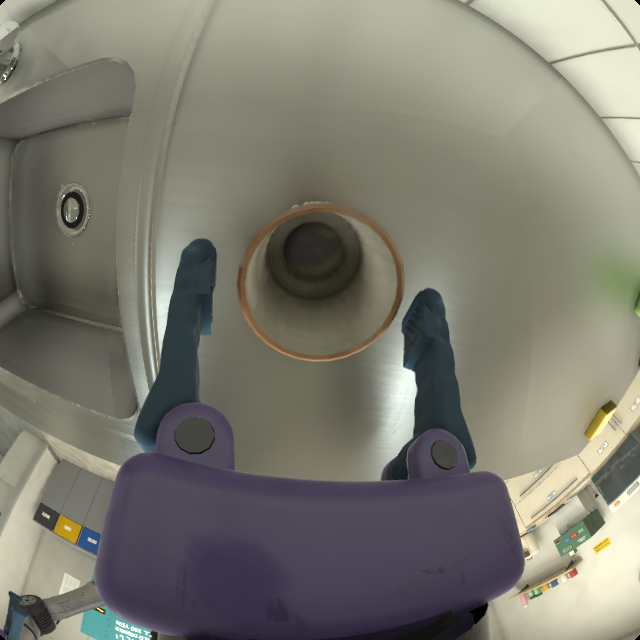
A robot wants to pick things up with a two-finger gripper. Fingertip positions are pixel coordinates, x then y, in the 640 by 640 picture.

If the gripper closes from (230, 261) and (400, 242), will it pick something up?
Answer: Yes

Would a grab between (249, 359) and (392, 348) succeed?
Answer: No

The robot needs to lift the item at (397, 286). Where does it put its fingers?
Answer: [[231, 260], [400, 249]]

